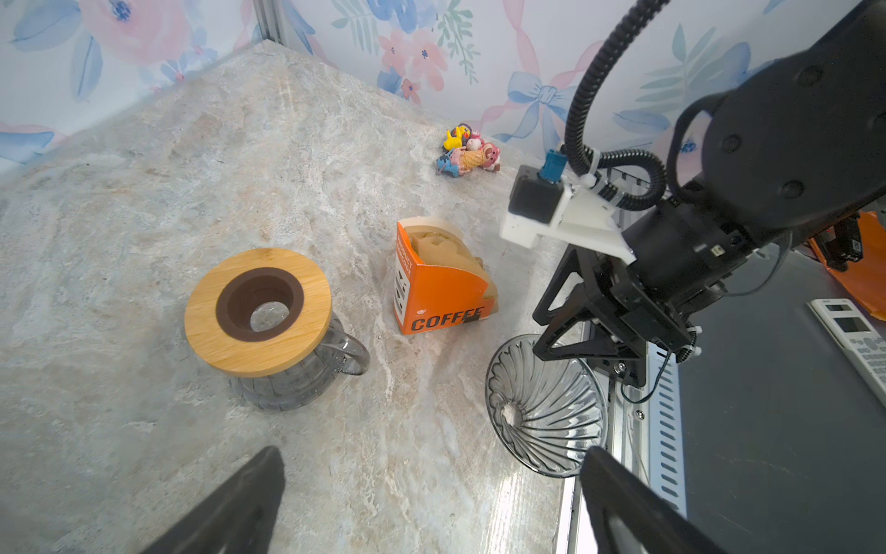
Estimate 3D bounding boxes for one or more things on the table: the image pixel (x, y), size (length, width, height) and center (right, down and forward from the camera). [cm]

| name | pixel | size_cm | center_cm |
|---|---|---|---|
| orange coffee filter box | [439, 284] | [11.5, 7.8, 11.5] | [0.2, 0.0, 34.1] |

